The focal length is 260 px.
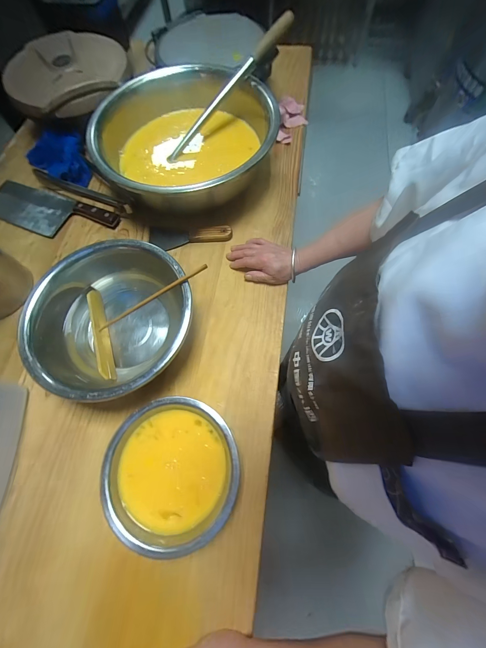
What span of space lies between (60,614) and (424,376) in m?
0.55

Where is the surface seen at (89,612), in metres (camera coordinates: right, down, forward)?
(-0.211, 0.396, 0.360)

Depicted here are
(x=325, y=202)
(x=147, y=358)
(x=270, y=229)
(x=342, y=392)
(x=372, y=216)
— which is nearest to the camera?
(x=342, y=392)

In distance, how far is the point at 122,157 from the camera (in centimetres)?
59.0

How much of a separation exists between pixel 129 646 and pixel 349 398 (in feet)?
1.46

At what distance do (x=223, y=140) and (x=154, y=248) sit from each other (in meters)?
0.35

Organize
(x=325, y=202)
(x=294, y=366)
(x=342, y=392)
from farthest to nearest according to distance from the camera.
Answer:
(x=325, y=202)
(x=294, y=366)
(x=342, y=392)

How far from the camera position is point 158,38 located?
27.66 inches

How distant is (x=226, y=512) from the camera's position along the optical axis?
35.1cm

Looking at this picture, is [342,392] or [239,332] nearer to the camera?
[342,392]

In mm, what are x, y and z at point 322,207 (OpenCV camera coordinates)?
(652, -956, 2095)

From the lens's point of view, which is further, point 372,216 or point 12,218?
point 12,218

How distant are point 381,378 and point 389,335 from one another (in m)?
0.03

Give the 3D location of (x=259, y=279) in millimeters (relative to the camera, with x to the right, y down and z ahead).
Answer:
(34, -89, 512)

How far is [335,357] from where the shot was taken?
0.25 metres

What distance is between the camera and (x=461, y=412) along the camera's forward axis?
15.7 cm

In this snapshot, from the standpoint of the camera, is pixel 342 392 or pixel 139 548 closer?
pixel 342 392

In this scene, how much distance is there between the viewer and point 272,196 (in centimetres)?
60.8

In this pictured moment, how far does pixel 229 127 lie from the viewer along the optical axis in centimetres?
62.4

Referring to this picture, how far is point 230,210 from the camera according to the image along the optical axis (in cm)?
58.3

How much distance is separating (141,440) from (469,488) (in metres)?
0.39

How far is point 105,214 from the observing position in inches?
22.29

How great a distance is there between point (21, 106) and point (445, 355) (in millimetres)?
965
